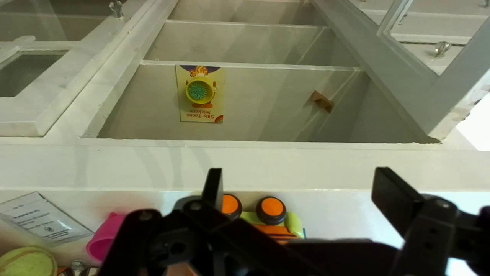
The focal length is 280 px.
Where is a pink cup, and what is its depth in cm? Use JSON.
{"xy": [99, 248], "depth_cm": 28.4}
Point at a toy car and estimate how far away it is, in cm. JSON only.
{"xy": [276, 221], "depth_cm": 26.0}
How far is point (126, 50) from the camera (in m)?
0.573
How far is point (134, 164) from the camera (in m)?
0.284
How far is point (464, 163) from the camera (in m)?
0.322
